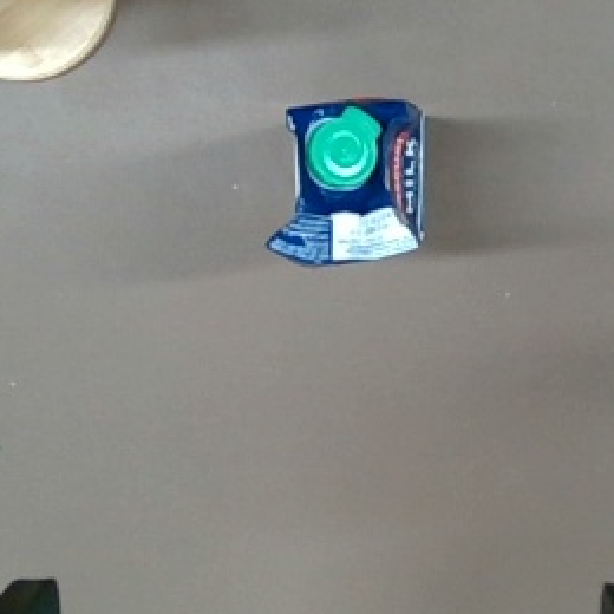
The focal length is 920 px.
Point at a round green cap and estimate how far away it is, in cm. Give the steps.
Pixel: (341, 142)
Endpoints: (337, 189), (346, 110)
Apparent size = √((346 − 337)² + (189 − 110)²) = 80 px
Real size ≈ 3.5 cm
Depth = focal length × real size / apparent size = 920 × 3.5 / 80 = 40.2 cm
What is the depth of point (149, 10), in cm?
58.6
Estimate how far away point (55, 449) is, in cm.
63.5
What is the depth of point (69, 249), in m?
0.61
